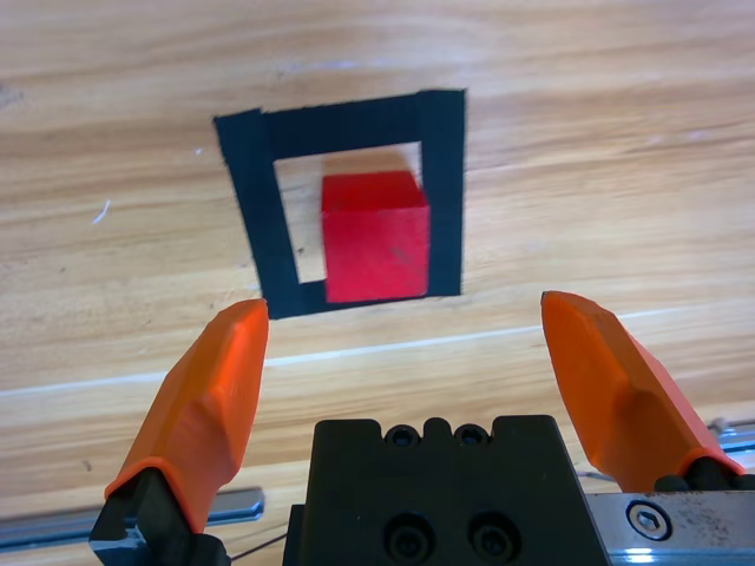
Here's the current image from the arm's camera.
Scanning the image right to left, which of the black tape square or the red cube at [372, 234] would the arm reach last? Answer: the black tape square
Interpolating halfway from the red cube at [372, 234] toward the black tape square, is the new point to the right or left of where you started? Answer: left
